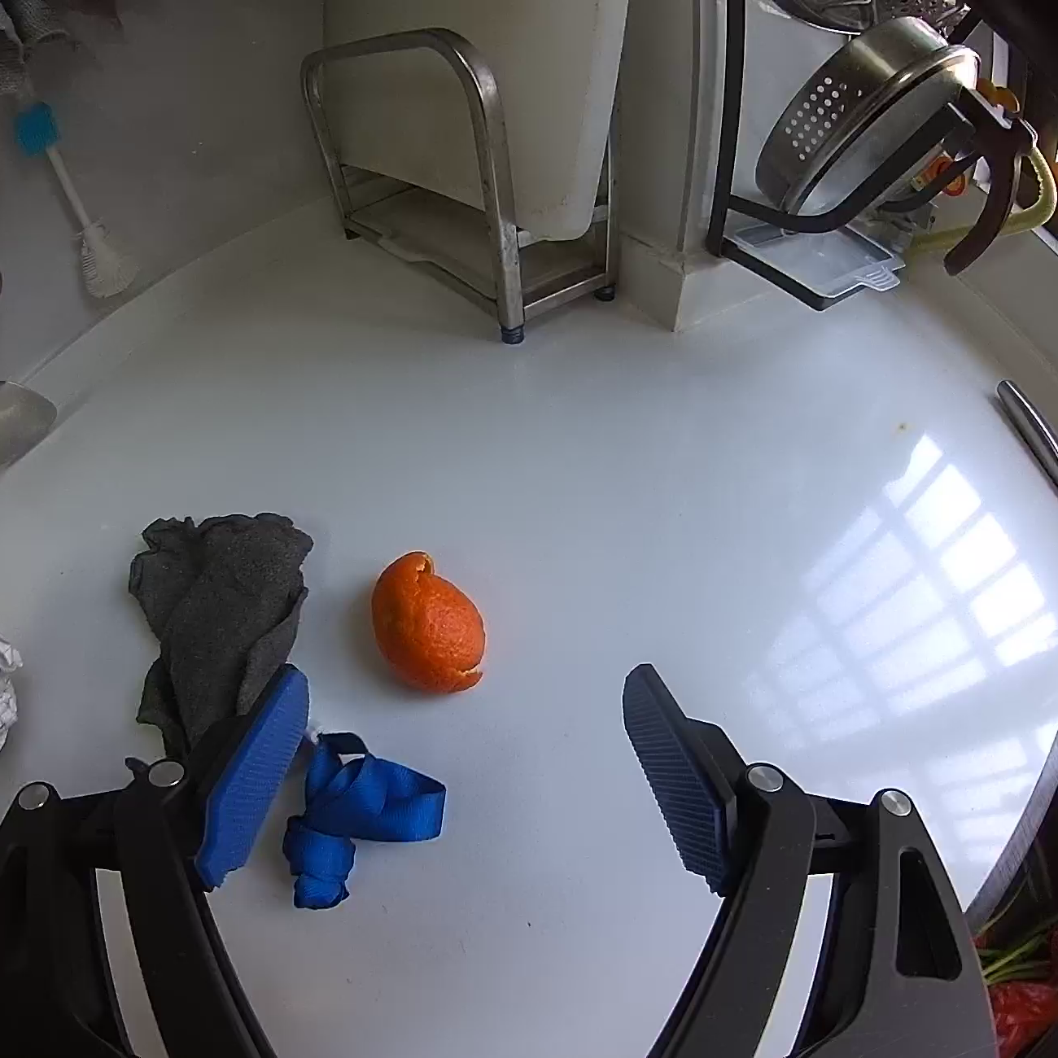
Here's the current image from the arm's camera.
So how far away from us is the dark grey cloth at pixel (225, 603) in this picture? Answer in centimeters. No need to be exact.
Around 17 centimeters.

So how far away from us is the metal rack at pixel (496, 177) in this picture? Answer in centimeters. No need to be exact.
Around 16 centimeters.

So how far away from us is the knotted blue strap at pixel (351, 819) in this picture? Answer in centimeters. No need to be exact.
Around 13 centimeters.

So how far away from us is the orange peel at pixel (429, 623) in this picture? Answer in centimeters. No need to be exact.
Around 15 centimeters.

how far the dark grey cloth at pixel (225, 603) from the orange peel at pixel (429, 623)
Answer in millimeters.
approx 76 millimeters

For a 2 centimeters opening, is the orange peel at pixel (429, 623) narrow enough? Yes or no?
no

